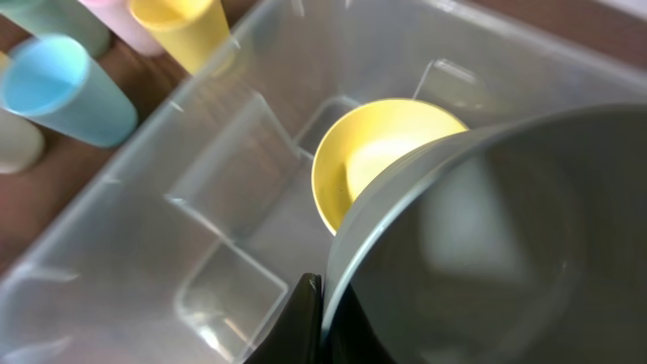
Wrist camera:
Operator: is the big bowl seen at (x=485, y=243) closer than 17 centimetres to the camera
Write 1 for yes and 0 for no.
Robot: 1
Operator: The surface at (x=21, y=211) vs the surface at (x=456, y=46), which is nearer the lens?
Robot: The surface at (x=456, y=46)
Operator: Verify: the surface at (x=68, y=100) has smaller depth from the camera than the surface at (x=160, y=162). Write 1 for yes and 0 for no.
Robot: 0
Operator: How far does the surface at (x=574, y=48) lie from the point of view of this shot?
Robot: ~31.0 centimetres
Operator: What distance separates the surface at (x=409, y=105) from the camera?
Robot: ~24.6 centimetres
